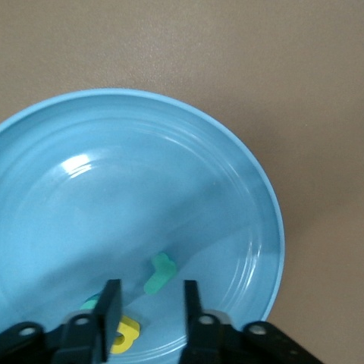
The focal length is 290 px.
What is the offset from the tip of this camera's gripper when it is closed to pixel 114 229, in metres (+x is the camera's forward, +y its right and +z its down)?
(0.020, -0.025, -0.034)

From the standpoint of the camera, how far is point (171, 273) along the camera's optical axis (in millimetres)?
190

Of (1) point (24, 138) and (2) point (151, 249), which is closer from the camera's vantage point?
(1) point (24, 138)

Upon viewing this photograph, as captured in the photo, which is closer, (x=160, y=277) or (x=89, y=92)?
(x=89, y=92)

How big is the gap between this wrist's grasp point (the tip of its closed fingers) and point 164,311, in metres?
0.042

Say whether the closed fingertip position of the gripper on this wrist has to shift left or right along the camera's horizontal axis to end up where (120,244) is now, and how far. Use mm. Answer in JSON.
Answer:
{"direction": "left", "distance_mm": 22}

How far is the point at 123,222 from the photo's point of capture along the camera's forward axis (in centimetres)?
18.3

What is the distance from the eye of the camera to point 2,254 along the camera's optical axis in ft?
0.554

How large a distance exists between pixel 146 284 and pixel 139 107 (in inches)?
4.41

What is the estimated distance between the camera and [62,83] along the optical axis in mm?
167

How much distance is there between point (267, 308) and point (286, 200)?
0.071 metres

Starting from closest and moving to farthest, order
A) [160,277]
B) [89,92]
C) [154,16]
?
[89,92] → [154,16] → [160,277]

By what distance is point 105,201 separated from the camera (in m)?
0.179

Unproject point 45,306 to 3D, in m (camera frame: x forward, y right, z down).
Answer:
(0.181, -0.087, 0.079)

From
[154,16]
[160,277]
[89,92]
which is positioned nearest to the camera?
[89,92]

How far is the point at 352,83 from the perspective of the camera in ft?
0.643

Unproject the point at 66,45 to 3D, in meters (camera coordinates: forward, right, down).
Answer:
(0.164, -0.065, -0.078)

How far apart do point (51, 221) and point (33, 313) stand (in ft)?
0.199

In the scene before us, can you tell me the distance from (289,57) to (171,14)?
7.7 centimetres

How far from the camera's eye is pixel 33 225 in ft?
0.568

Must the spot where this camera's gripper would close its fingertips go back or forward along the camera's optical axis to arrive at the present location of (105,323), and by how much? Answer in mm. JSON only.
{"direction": "back", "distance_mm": 42}

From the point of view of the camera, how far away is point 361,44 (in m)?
0.192

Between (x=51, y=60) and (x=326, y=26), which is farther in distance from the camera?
(x=326, y=26)

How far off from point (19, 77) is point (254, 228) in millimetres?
166

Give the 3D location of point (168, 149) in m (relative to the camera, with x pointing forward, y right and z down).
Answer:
(0.178, -0.008, -0.020)

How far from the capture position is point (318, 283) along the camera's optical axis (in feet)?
0.719

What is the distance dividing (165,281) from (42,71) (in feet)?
0.485
